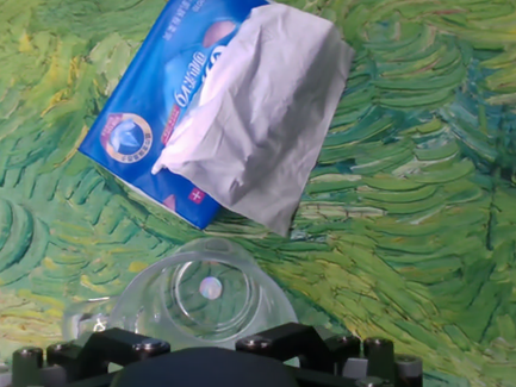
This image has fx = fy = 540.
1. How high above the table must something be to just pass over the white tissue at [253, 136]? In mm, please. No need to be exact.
63mm
